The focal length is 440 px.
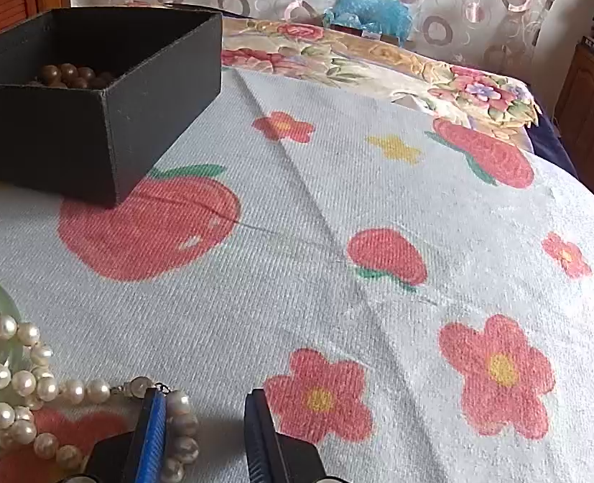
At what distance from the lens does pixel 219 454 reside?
11.3cm

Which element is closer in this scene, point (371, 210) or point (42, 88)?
point (42, 88)

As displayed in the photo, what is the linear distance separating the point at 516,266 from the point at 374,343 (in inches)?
3.82

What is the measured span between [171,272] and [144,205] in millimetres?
43

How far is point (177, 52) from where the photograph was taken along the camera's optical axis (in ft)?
0.622

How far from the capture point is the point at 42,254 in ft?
0.510

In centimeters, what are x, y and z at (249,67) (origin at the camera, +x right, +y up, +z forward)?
(-10.2, 43.6, 104.4)

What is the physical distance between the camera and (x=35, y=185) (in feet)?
0.587

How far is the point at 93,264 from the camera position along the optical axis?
156 millimetres

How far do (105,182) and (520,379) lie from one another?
0.183 meters

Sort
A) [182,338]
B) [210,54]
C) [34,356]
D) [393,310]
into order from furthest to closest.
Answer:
1. [210,54]
2. [393,310]
3. [182,338]
4. [34,356]

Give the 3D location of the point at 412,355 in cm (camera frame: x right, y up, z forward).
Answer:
(4.2, -3.9, 15.0)

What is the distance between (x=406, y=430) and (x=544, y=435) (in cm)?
5.9

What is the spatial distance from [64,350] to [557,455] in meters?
0.180

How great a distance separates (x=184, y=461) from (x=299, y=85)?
260 mm

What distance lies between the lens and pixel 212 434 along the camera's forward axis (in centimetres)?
11.7

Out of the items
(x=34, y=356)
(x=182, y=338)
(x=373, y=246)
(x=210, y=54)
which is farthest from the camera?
(x=210, y=54)

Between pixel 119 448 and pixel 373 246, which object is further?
pixel 373 246

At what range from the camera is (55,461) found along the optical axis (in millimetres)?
100

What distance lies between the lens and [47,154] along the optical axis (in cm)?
16.5

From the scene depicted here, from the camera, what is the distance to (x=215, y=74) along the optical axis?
24.9 cm

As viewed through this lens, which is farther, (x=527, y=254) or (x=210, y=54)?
(x=210, y=54)

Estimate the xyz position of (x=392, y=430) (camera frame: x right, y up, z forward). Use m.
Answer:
(0.032, -0.058, 0.128)
